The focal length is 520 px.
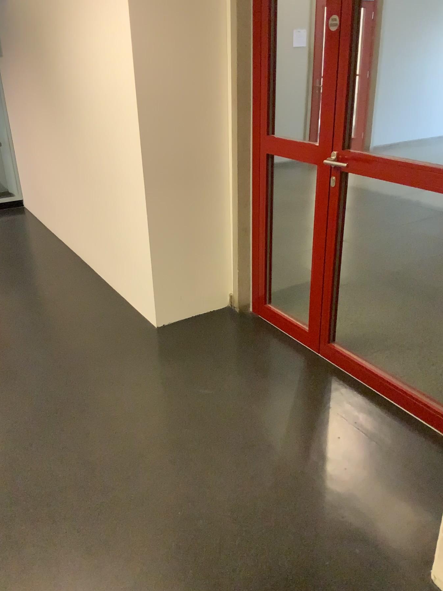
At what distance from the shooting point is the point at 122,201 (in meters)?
3.11

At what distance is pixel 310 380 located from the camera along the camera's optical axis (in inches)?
104

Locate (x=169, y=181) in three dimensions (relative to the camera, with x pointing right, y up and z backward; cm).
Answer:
(-29, 63, -288)

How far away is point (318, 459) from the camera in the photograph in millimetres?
2133

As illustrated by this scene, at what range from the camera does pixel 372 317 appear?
3.22 meters

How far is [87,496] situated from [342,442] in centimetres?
105

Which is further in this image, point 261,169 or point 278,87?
point 278,87

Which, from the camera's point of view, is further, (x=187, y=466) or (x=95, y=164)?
(x=95, y=164)

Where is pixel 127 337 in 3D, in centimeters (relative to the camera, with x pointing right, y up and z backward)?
(-55, -25, -307)

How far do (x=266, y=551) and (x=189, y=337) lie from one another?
1474 millimetres

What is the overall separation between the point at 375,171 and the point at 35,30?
3003mm

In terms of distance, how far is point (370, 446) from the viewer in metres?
2.18

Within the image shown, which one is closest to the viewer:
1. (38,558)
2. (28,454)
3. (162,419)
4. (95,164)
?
(38,558)

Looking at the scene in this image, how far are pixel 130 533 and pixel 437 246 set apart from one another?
344 cm

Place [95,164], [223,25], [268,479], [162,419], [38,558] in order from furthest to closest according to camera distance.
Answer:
[95,164] → [223,25] → [162,419] → [268,479] → [38,558]

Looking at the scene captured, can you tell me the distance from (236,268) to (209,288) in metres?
0.21

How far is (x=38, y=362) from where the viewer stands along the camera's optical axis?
2841 mm

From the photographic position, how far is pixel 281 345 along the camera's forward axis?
116 inches

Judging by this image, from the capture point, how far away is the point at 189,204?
301 cm

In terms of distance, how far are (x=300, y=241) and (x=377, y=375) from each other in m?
1.34

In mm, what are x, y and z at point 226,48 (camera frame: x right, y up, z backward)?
(26, 1275, -2679)

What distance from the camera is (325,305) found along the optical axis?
8.93ft

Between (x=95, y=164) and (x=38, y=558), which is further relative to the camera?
(x=95, y=164)
